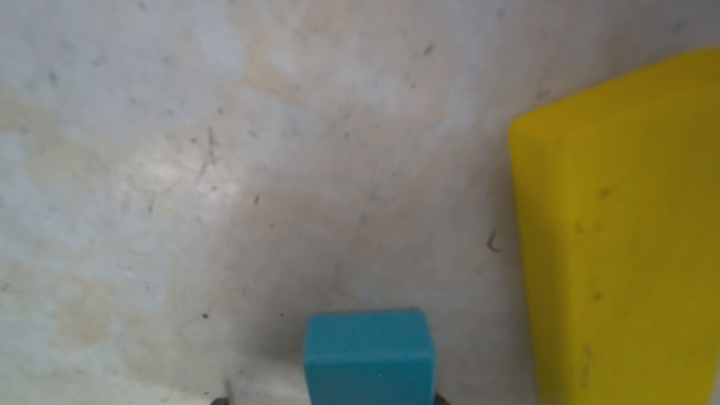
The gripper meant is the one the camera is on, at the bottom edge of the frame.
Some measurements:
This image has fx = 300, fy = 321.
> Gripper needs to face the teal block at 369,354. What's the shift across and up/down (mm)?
8 mm to the right / 37 mm up.
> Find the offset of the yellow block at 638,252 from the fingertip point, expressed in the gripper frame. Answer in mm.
48 mm to the right / 63 mm up / 21 mm back.
